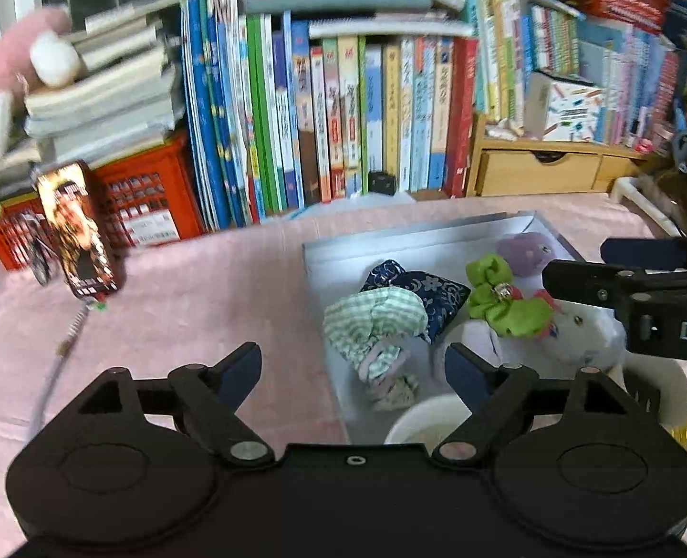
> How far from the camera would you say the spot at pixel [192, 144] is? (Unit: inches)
14.3
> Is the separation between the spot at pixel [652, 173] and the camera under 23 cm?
no
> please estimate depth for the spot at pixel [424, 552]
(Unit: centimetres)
3.8
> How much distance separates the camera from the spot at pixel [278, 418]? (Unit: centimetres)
25.9
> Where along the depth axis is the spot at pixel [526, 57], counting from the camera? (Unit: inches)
15.8
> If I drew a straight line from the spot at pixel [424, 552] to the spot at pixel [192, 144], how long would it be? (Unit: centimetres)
42.0
